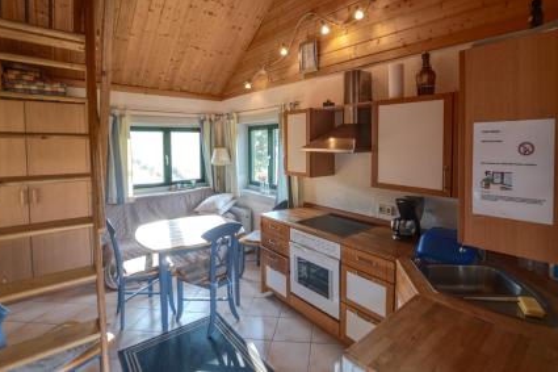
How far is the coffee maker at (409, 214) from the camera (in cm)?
220.7
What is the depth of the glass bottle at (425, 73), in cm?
213.1
